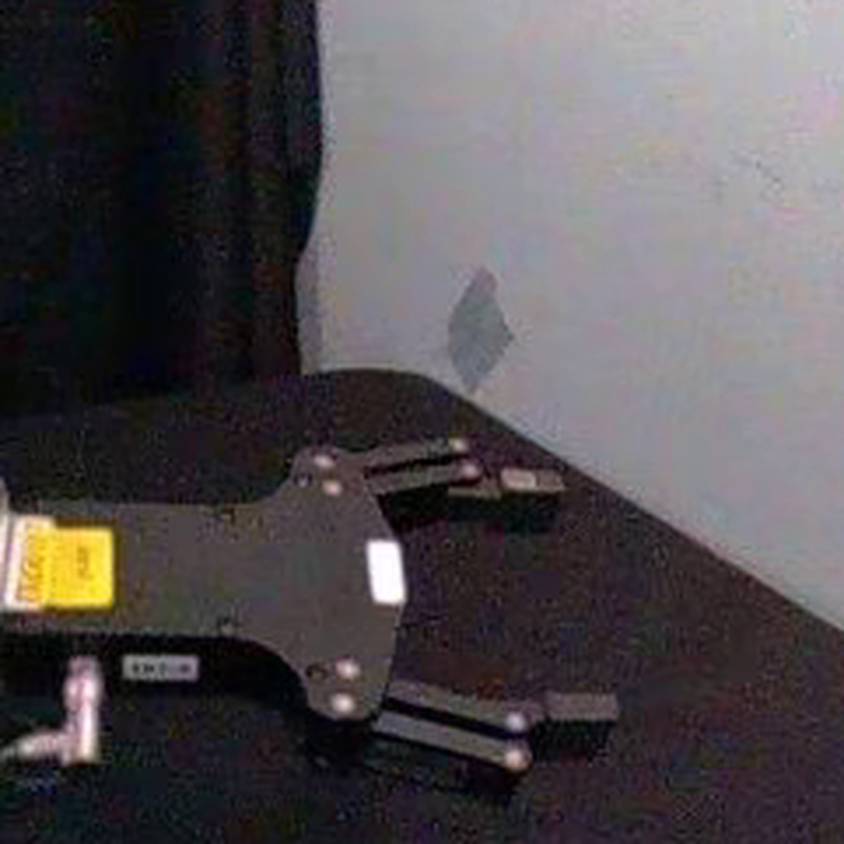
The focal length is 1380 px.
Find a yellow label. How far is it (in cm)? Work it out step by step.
Location: (64, 572)
Opposite edges: (19, 567), (113, 567)
Apparent size = 113 - 19 = 94 px
Real size: about 2.2 cm
Distance from the camera = focal length * real size / apparent size = 1380 * 2.2 / 94 = 32.3 cm
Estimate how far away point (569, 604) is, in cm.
61.5
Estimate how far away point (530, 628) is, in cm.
59.5
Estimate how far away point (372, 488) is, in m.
0.376
